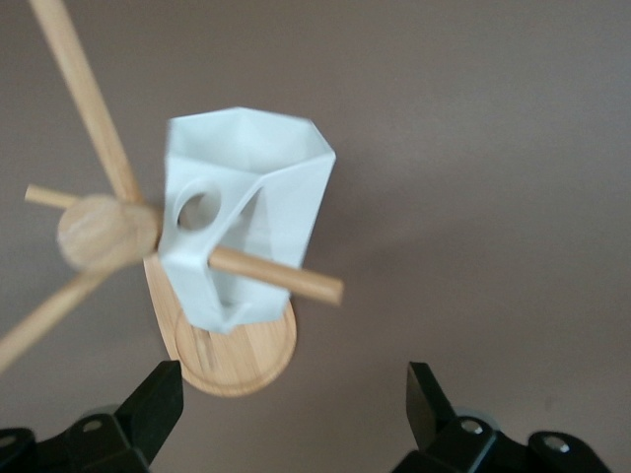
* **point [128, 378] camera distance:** 0.398 m
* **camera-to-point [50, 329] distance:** 0.383 m
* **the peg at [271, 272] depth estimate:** 0.149 m
